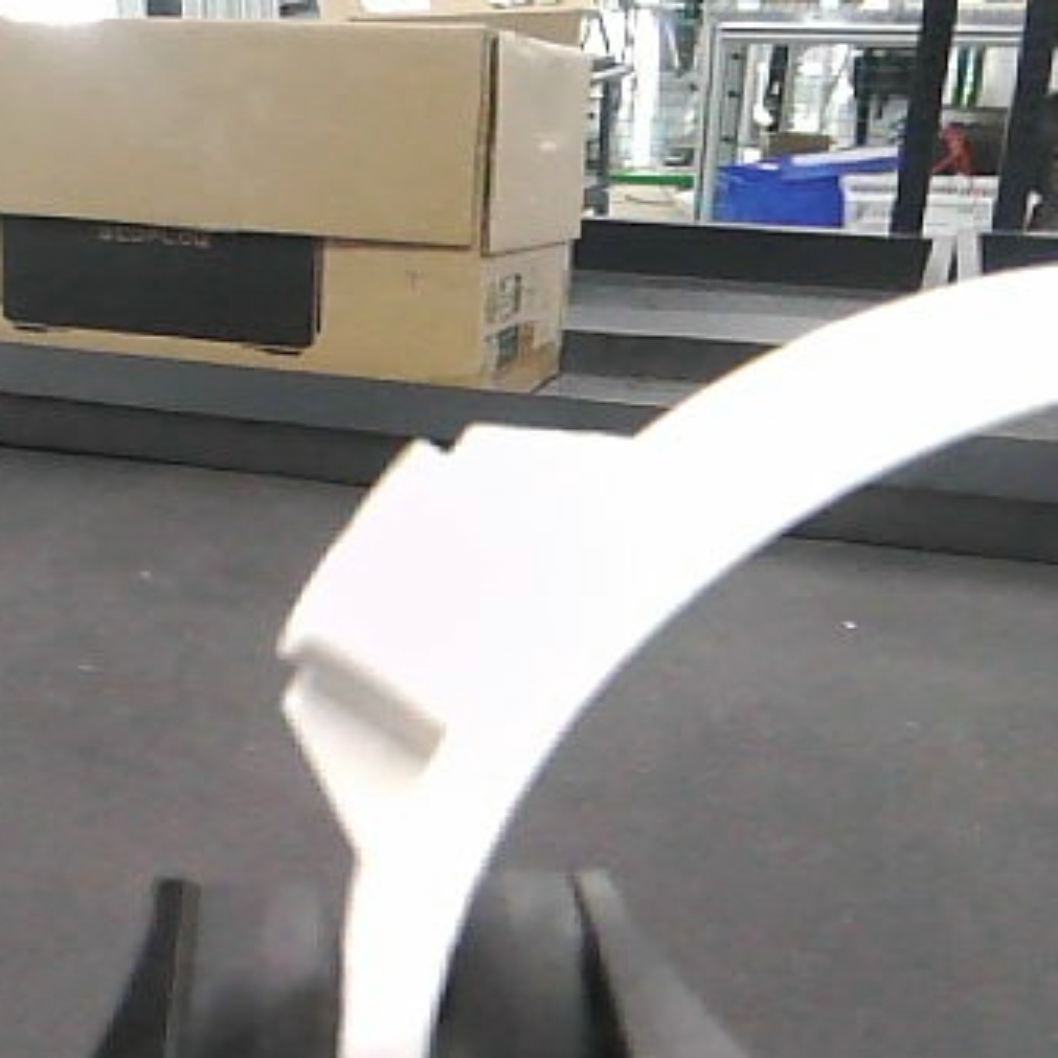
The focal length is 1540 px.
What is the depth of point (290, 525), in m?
0.969
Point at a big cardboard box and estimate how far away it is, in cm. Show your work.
Location: (287, 196)
Endpoints: (205, 358), (218, 22)
Apparent size = √((218 - 205)² + (358 - 22)²) = 336 px
Real size ≈ 21.4 cm
Distance = focal length · real size / apparent size = 1540 · 21.4 / 336 = 98.1 cm
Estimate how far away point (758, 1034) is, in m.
0.548
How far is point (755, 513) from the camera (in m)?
0.099
